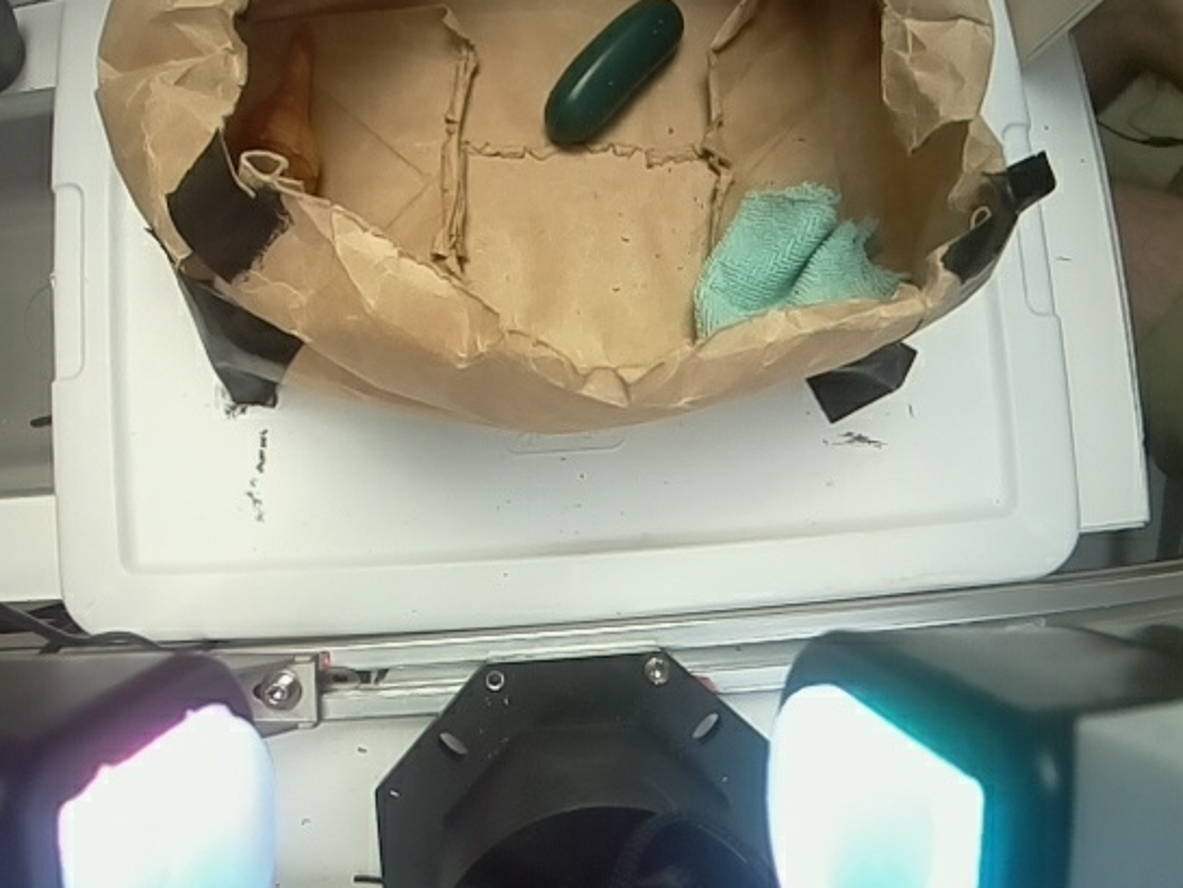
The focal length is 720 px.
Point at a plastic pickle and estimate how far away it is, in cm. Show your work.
Pixel: (615, 72)
Opposite edges: (549, 140), (674, 3)
Size in the image = sqrt((674 - 549)^2 + (140 - 3)^2) = 185 px
Physical size ≈ 7.3 cm
Distance from the camera = focal length * physical size / size in the image = 720 * 7.3 / 185 = 28.4 cm
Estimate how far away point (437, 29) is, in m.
0.289
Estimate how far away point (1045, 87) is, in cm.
29.2
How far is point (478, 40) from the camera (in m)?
0.289
